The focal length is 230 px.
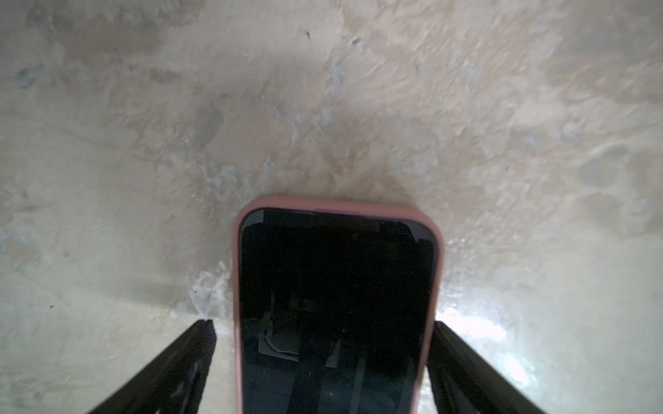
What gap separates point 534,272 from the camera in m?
0.085

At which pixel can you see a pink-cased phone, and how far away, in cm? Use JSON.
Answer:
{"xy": [336, 305], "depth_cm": 8.3}

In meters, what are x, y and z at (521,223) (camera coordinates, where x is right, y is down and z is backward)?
(0.071, 0.008, -0.082)

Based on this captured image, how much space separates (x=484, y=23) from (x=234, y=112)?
3.31 inches

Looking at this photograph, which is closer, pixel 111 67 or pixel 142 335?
pixel 111 67

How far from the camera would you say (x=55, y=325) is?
0.108 meters

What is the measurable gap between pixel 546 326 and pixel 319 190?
3.91 inches

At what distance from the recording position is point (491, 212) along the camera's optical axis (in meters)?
0.082

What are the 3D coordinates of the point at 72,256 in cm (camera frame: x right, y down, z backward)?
(-10.7, 2.2, -10.0)

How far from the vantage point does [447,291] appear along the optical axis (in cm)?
8.8

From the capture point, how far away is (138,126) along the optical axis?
0.086 metres

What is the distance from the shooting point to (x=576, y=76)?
7.2cm

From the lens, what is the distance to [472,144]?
0.078m

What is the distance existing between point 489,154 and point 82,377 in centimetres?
20.1

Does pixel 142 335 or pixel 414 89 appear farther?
pixel 142 335

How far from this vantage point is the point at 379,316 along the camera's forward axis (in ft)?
0.273

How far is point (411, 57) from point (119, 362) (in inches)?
6.76
